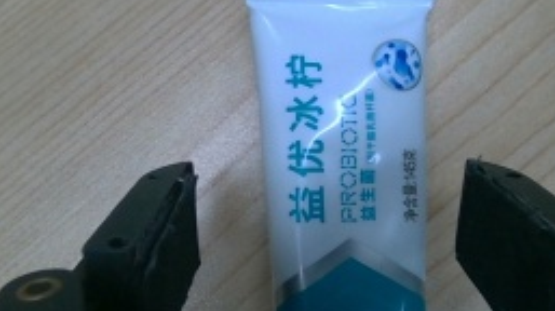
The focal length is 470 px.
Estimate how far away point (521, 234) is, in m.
0.076
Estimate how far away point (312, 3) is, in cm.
11.2
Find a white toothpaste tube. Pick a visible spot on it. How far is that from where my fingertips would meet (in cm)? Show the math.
Where the fingertips would meet: pixel (320, 199), depth ≈ 11.4 cm
White toothpaste tube: pixel (340, 31), depth ≈ 11.0 cm
Forward = object depth - fingertip depth = 11.0 - 11.4 = -0.4 cm
Right of the fingertips ≈ 0.4 cm
Down from the fingertips ≈ -4.0 cm
Distance = sqrt(forward^2 + right^2 + down^2) = sqrt((-0.4)^2 + 0.4^2 + (-4.0)^2) = 4.0 cm
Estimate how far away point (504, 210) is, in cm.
8.0
